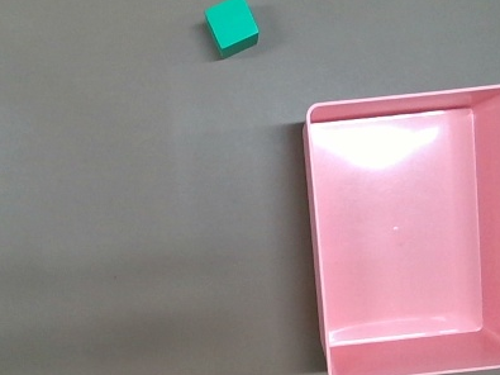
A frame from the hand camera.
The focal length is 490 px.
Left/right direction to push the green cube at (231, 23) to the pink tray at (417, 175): right.
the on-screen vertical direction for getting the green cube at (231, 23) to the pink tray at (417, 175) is down
